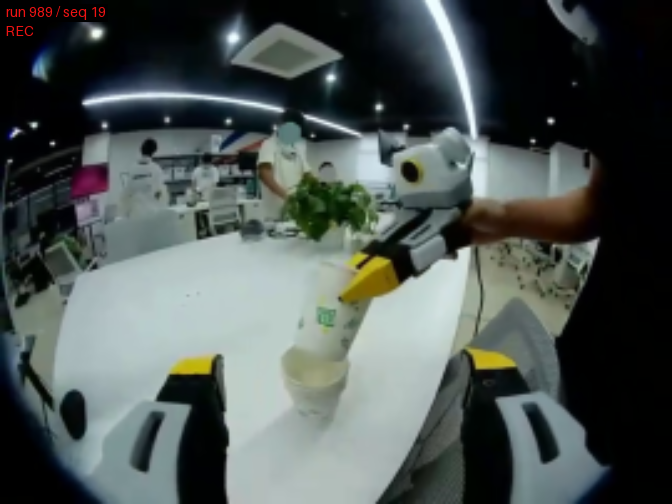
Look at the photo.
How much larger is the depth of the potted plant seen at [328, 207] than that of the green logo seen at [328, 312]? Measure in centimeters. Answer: 64.2 centimeters
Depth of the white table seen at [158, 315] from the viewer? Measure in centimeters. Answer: 39.2 centimeters
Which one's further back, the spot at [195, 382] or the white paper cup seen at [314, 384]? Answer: The white paper cup seen at [314, 384]
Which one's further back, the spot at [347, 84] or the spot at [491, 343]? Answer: The spot at [347, 84]
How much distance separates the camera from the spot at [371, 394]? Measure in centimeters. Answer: 28.3 centimeters
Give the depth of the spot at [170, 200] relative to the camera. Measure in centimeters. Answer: 380.5 centimeters
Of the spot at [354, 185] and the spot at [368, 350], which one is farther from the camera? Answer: The spot at [354, 185]
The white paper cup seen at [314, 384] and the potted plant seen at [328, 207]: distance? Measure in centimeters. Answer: 69.5 centimeters
